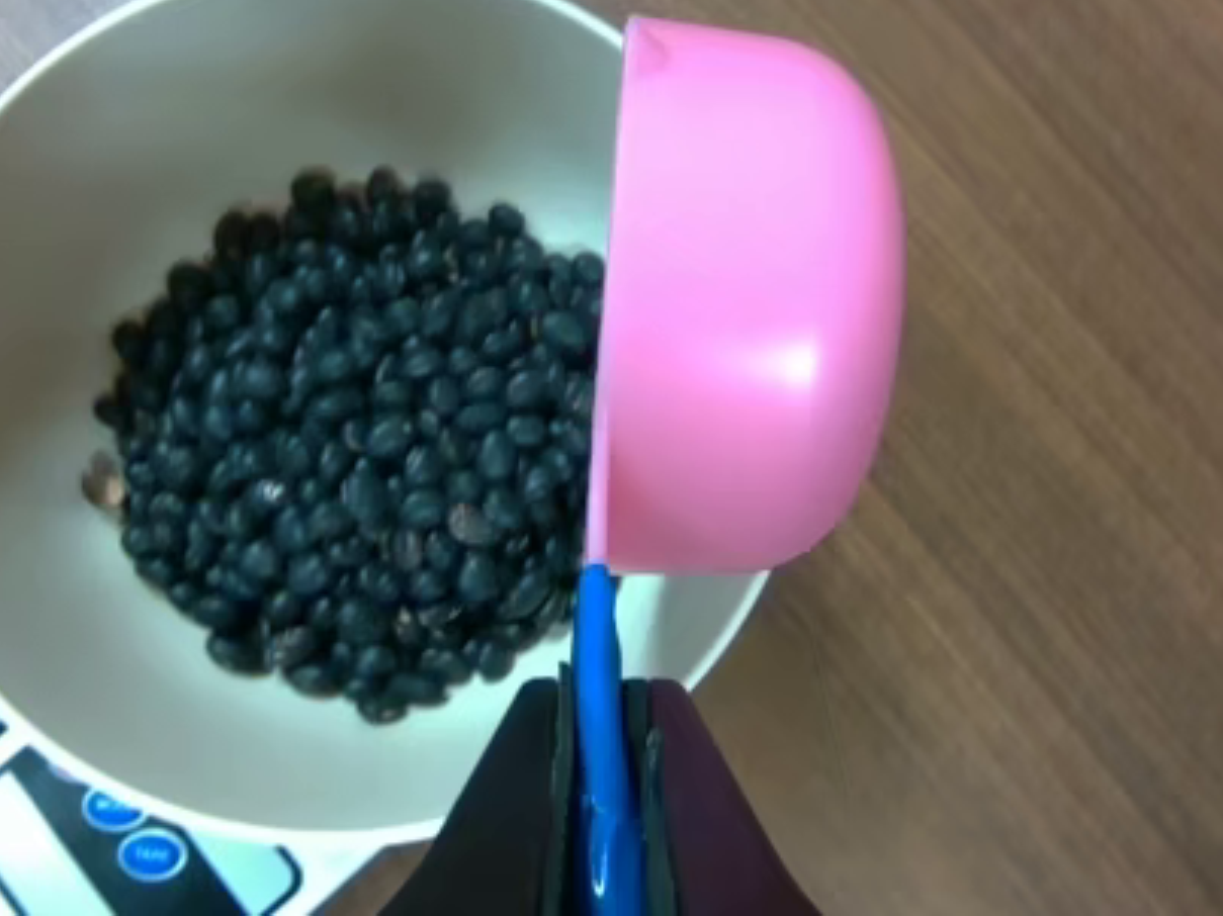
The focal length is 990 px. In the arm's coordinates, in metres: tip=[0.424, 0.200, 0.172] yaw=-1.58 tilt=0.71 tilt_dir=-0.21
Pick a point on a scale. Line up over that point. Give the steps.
Scale: pixel (47, 844)
Spot straight below the gripper: (505, 672)
Offset right in the picture ~ -0.104 m
Offset up in the picture ~ -0.041 m
Picture right, in the arm's axes = (cos(yaw), sin(yaw)) = (cos(-1.58), sin(-1.58)) = (-0.009, -1.000)
Picture up, in the arm's axes = (-sin(yaw), cos(yaw)) = (1.000, -0.009)
Move = offset right * picture right + offset up * picture up = -0.104 * (-0.009, -1.000) + (-0.041) * (1.000, -0.009) = (-0.040, 0.104) m
Goal = tip + move = (0.424, 0.200) + (-0.040, 0.104) = (0.384, 0.304) m
Length of the move = sqrt((-0.040)**2 + 0.104**2) = 0.111 m
Lined up before moving (within 0.02 m)? 0.111 >= 0.02, so no
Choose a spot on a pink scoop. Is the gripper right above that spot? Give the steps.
Pink scoop: pixel (754, 289)
Spot straight below the gripper: (505, 672)
Offset right in the picture ~ 0.012 m
Offset up in the picture ~ 0.041 m
Picture right, in the arm's axes = (cos(yaw), sin(yaw)) = (cos(-1.58), sin(-1.58)) = (-0.009, -1.000)
Picture up, in the arm's axes = (-sin(yaw), cos(yaw)) = (1.000, -0.009)
Move = offset right * picture right + offset up * picture up = 0.012 * (-0.009, -1.000) + 0.041 * (1.000, -0.009) = (0.041, -0.012) m
Goal = tip + move = (0.424, 0.200) + (0.041, -0.012) = (0.465, 0.188) m
Length of the move = sqrt(0.041**2 + (-0.012)**2) = 0.043 m
Lined up (within 0.02 m)? 0.043 >= 0.02, so no
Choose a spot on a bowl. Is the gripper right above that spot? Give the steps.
Bowl: pixel (356, 62)
Spot straight below the gripper: (505, 672)
Offset right in the picture ~ -0.041 m
Offset up in the picture ~ 0.132 m
Picture right, in the arm's axes = (cos(yaw), sin(yaw)) = (cos(-1.58), sin(-1.58)) = (-0.009, -1.000)
Picture up, in the arm's axes = (-sin(yaw), cos(yaw)) = (1.000, -0.009)
Move = offset right * picture right + offset up * picture up = -0.041 * (-0.009, -1.000) + 0.132 * (1.000, -0.009) = (0.132, 0.040) m
Goal = tip + move = (0.424, 0.200) + (0.132, 0.040) = (0.556, 0.240) m
Length of the move = sqrt(0.132**2 + 0.040**2) = 0.138 m
Lined up (within 0.02 m)? 0.138 >= 0.02, so no
